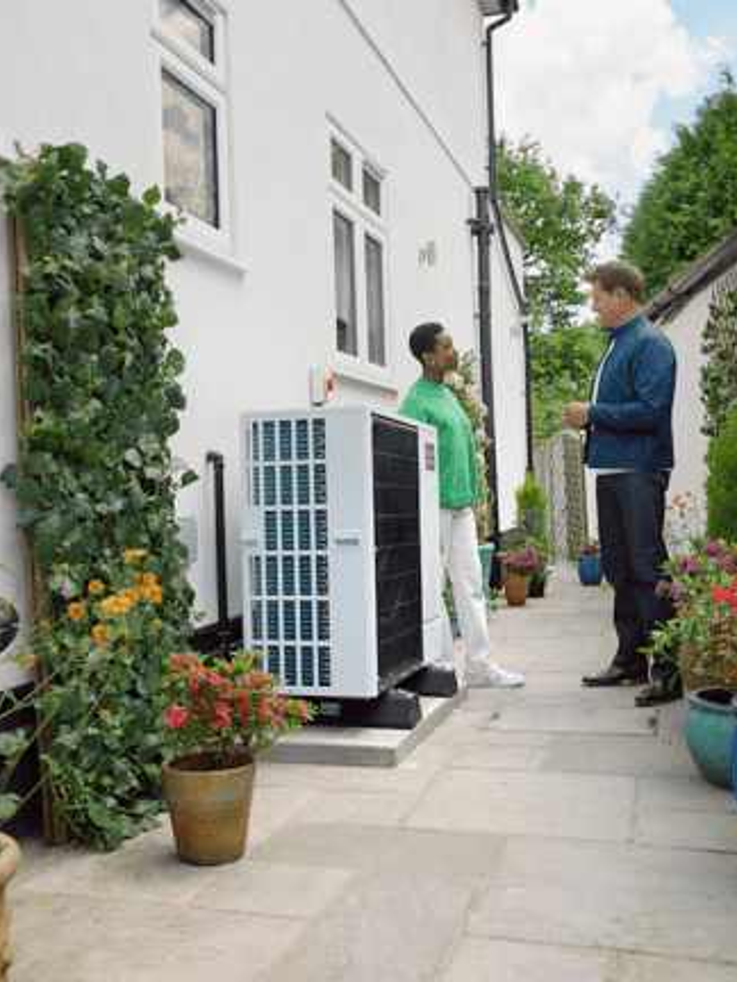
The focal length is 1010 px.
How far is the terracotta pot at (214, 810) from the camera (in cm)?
298.4
